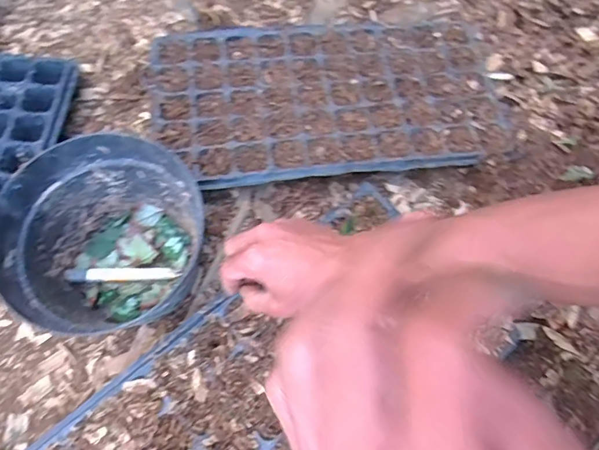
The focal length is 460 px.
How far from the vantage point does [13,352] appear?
0.572 meters

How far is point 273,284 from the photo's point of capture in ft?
1.288

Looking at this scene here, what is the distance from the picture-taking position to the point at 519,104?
0.737 metres

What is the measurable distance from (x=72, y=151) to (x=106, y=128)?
0.726ft

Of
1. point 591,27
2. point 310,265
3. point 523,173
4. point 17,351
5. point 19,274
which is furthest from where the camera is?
point 591,27

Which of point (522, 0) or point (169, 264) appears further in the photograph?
point (522, 0)

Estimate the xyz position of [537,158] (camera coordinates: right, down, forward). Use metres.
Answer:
(0.366, -0.102, 0.702)

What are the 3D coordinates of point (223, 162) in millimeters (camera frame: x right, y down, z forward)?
(-107, -88, 643)

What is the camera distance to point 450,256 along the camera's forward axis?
1.102ft

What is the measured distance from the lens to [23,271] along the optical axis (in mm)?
495

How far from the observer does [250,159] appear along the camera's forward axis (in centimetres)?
64.4

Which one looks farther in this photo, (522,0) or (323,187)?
(522,0)

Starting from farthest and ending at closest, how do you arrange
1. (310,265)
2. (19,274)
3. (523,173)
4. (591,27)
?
(591,27) > (523,173) > (19,274) > (310,265)

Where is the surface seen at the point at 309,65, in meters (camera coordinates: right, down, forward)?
(0.015, -0.253, 0.726)

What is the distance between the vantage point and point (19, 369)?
1.850 feet

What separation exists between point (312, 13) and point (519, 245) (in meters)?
0.685

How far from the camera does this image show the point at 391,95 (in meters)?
0.707

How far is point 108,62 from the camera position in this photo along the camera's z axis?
75.9 centimetres

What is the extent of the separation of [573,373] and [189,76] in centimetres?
67.9

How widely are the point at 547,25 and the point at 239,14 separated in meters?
0.546

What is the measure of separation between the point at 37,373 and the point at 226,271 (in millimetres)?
324

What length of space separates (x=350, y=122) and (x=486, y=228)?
394 mm

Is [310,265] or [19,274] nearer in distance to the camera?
[310,265]
